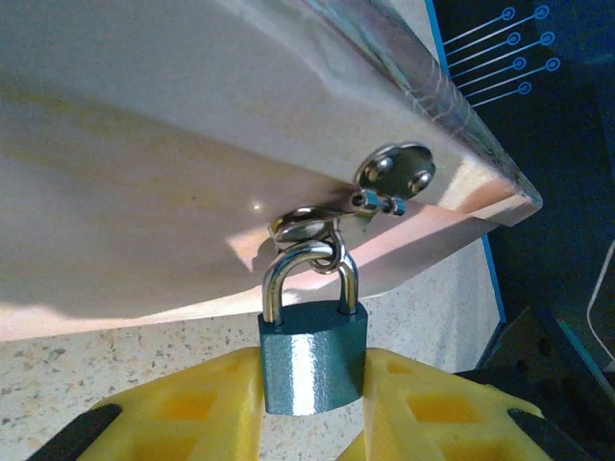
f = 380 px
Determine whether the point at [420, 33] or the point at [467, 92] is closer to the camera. The point at [420, 33]
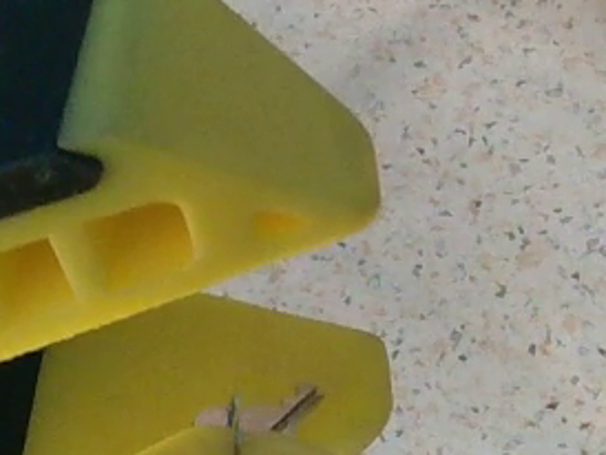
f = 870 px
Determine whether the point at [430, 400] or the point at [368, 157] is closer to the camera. The point at [368, 157]
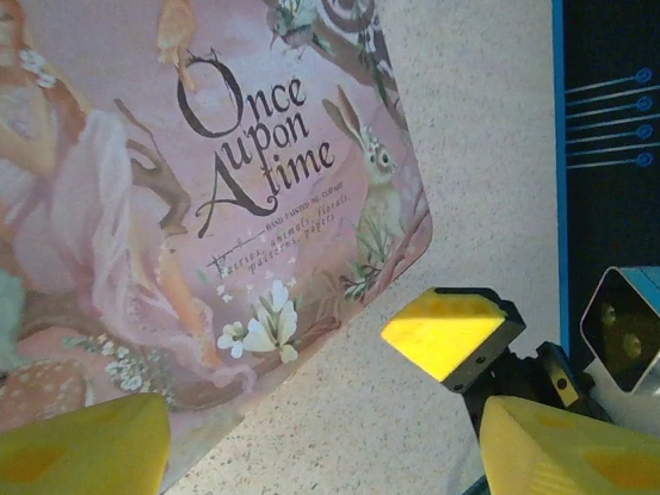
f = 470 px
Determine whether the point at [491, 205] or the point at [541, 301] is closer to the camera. The point at [491, 205]
